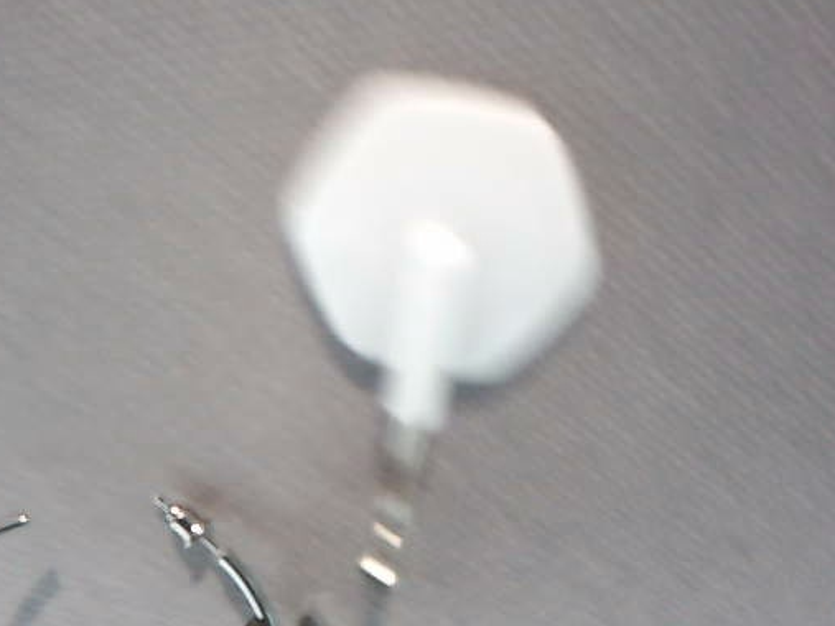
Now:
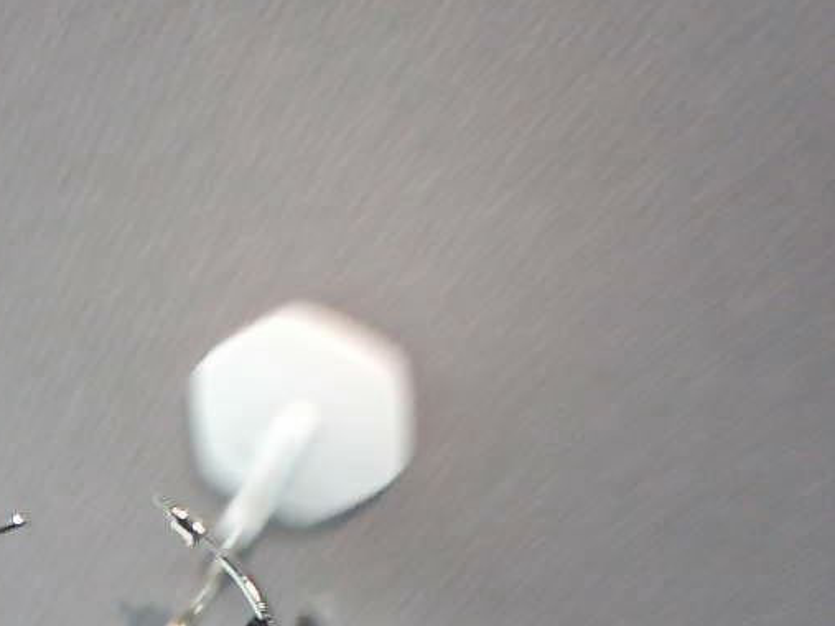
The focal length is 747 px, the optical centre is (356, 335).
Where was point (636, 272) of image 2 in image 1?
out of view
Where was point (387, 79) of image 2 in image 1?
out of view
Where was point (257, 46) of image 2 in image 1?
out of view
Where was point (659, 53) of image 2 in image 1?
out of view
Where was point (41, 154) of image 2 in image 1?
out of view
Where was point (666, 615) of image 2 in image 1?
out of view
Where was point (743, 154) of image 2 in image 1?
out of view
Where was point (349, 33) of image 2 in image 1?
out of view
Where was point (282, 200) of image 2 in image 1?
out of view
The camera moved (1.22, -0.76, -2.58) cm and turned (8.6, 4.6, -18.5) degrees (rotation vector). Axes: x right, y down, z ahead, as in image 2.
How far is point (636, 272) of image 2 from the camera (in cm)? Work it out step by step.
Match in image 1: out of view, so can't triangulate
Depth by eye ≈ 9.4 cm
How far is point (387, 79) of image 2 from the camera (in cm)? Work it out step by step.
Match in image 1: out of view, so can't triangulate
Depth by eye ≈ 9.3 cm
